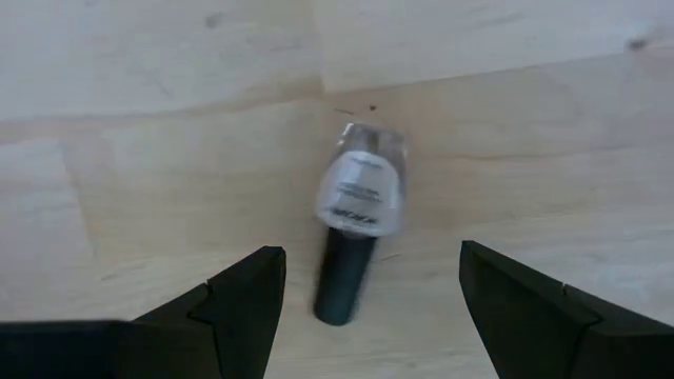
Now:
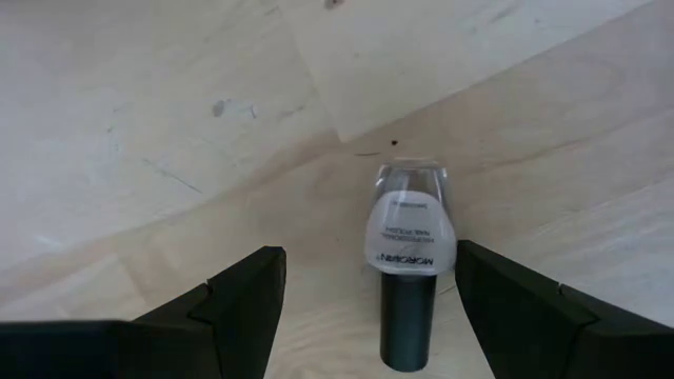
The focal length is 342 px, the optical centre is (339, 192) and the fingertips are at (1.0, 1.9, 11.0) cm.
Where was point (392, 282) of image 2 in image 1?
[336, 238]
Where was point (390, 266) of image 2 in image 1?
[336, 220]
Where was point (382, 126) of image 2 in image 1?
[365, 89]
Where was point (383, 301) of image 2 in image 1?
[324, 256]
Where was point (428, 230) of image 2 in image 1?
[378, 190]
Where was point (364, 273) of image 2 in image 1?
[308, 223]
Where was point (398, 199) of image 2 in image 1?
[358, 157]
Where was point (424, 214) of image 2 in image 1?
[379, 175]
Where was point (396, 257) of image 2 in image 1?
[344, 212]
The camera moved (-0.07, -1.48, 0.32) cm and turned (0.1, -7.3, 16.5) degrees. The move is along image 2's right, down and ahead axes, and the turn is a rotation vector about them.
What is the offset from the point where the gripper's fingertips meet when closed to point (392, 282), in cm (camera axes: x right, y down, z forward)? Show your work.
Same point in image 1: (336, 238)
Lens distortion: small
Corrected for the turn = (336, 238) rotated by (-0.1, 7.3, -16.5) degrees = (393, 232)
Parallax in y = 232 - 282 = -50 px
Pixels from centre = 232 - 192 = 40 px
Depth = (focal length * move down - pixels from centre * move ahead) / parallax = (342 * (-1.48) - 40 * 0.32) / (-50) = (-506.16 - 12.8) / (-50) = -518.96 / (-50) = 10.4 cm
Right of the camera = (x - centre x) * depth / focal length = (392 - 339) * 10.4 / 342 = 1.6 cm
Down from the camera = (y - centre y) * depth / focal length = (282 - 192) * 10.4 / 342 = 2.7 cm
Offset = (right, down, depth) - fingertips = (1.6, 2.7, 10.4) - (1.0, 1.9, 11.0) = (0.6, 0.8, -0.6) cm
Between the fingers? yes
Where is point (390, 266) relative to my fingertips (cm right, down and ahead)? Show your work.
Same point in image 1: (336, 220)
Lens distortion: small
Corrected for the turn = (336, 220) rotated by (-0.1, 7.3, -16.5) degrees = (387, 214)
Parallax in y = 214 - 266 = -52 px
Pixels from centre = 214 - 192 = 22 px
Depth = (focal length * move down - pixels from centre * move ahead) / parallax = (342 * (-1.48) - 22 * 0.32) / (-52) = (-506.16 - 7.04) / (-52) = -513.2 / (-52) = 9.9 cm
Right of the camera = (x - centre x) * depth / focal length = (390 - 339) * 9.9 / 342 = 1.5 cm
Down from the camera = (y - centre y) * depth / focal length = (266 - 192) * 9.9 / 342 = 2.1 cm
Offset = (right, down, depth) - fingertips = (1.5, 2.1, 9.9) - (1.0, 1.9, 11.0) = (0.5, 0.2, -1.1) cm
Between the fingers? yes
